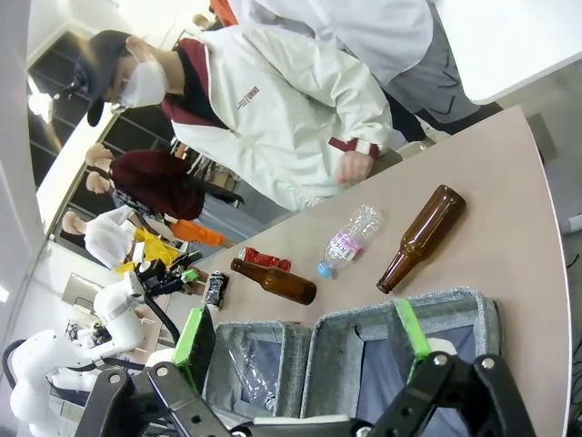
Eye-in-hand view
Quick one: depth of pixel (376,76)? 103.3 cm
Distance between pixel (376,76) and pixel (129,327) please 110.7 cm
How far is pixel (551,261) to pixel (191,231)? 280.9 cm
Is pixel (400,96) or pixel (191,231) the nearer one? Pixel (400,96)
Between pixel (40,30) and pixel (384,396), which is nearer the lens? Pixel (384,396)
